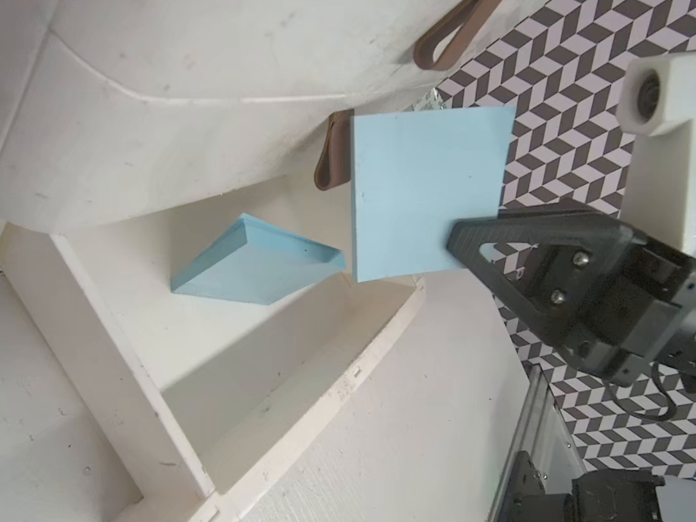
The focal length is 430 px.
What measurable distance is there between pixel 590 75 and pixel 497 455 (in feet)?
1.59

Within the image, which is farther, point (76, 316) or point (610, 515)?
point (610, 515)

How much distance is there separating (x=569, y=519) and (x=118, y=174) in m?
0.54

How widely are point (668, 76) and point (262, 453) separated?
0.812 feet

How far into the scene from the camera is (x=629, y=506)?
1.389ft

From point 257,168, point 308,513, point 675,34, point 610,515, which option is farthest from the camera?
point 675,34

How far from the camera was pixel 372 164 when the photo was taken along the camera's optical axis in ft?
0.74

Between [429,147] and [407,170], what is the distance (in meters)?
0.01

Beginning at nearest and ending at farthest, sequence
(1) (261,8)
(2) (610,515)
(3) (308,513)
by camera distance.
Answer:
(1) (261,8) < (3) (308,513) < (2) (610,515)

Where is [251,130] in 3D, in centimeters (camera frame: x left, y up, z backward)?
(3.7, 4.5, -16.7)

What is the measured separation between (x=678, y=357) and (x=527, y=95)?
50.8cm

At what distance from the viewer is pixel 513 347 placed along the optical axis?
722mm

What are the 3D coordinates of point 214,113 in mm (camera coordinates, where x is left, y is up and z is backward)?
(41, 42, -135)

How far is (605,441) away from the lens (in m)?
0.78

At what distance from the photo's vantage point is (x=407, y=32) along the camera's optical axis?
169 millimetres

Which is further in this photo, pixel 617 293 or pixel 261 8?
pixel 617 293

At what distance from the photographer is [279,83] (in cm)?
14.4

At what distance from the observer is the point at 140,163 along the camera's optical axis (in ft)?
0.45

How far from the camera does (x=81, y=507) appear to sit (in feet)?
0.60

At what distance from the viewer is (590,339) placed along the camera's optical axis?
9.23 inches

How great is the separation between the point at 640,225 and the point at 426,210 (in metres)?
0.11

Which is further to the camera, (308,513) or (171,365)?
(308,513)

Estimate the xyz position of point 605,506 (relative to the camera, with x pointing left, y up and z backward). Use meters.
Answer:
(-0.252, -0.229, -0.434)
